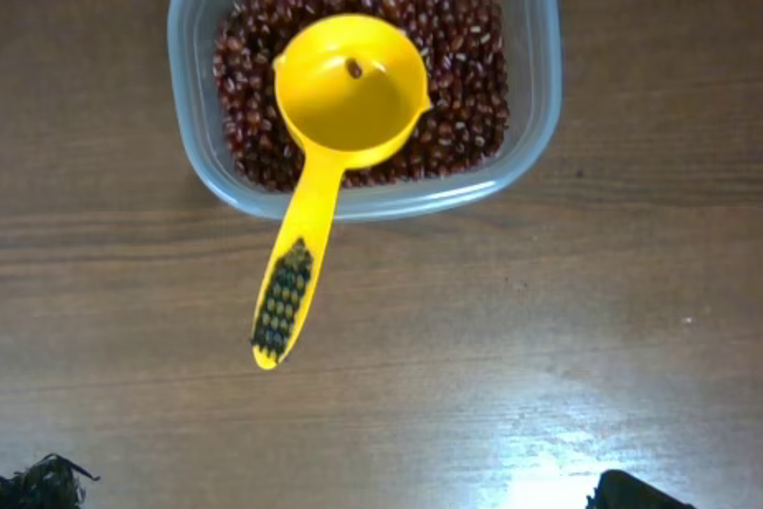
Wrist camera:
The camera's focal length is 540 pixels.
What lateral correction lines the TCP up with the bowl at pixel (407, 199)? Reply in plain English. 0.028 m right.
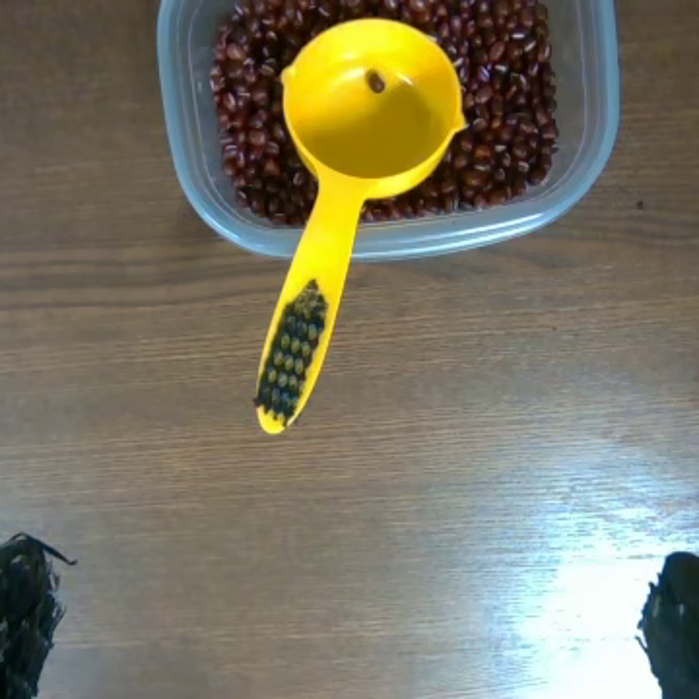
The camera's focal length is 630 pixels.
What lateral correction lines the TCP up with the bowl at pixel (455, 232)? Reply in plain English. 0.035 m right.
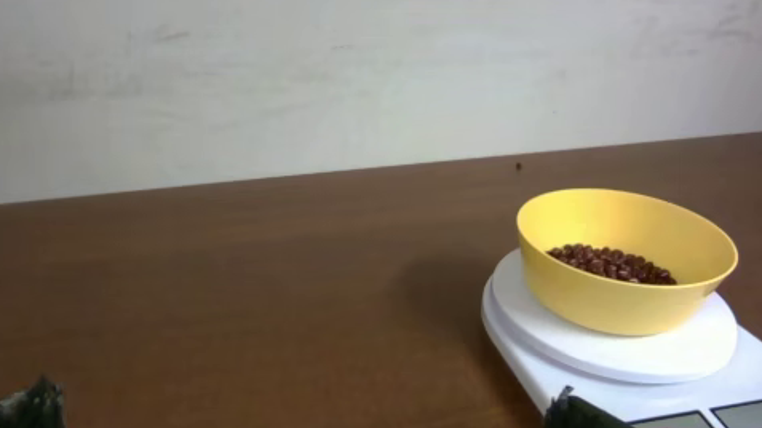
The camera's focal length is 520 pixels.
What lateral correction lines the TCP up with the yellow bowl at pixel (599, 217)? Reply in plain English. 0.208 m right.
